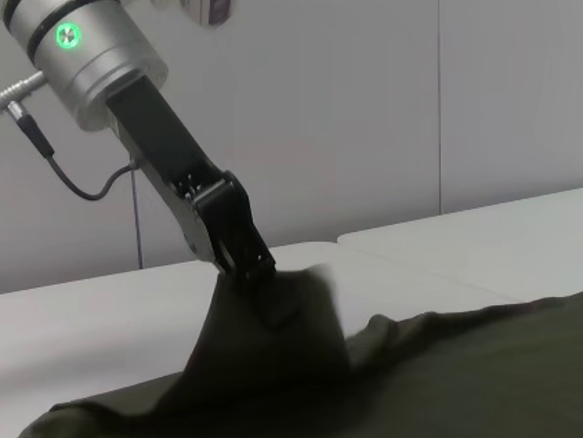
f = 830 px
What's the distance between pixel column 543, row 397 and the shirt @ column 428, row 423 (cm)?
7.9 centimeters.
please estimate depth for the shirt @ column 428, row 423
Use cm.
46.8 centimeters.
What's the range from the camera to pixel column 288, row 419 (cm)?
48.1 centimeters.
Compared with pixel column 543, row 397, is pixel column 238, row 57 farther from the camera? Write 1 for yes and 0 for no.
1
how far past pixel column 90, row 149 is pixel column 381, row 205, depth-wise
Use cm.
17.8 centimeters.
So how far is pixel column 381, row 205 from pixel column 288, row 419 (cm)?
57.1 centimeters.
